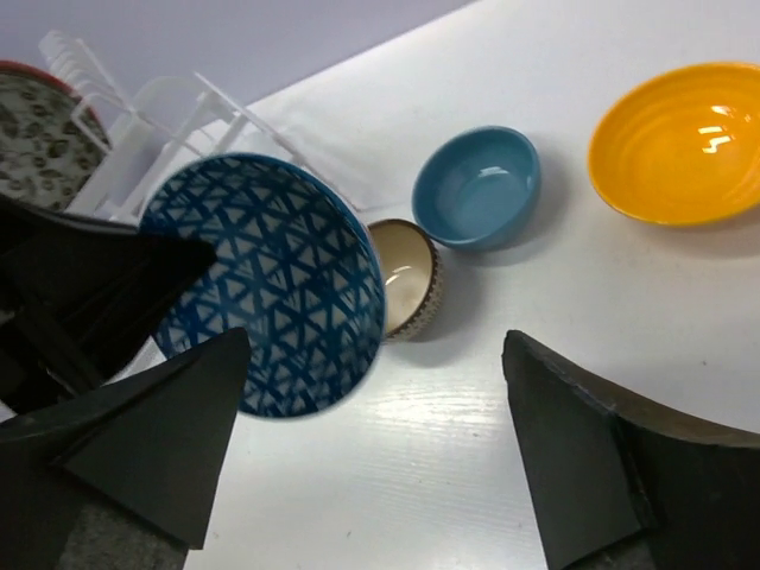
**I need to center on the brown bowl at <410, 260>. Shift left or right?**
right

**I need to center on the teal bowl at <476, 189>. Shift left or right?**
right

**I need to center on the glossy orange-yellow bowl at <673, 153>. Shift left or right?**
right

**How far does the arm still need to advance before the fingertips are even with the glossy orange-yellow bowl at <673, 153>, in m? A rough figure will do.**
0.21 m

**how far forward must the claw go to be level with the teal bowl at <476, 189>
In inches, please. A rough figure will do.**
11 in

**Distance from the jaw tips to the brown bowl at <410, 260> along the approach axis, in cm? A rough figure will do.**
21 cm

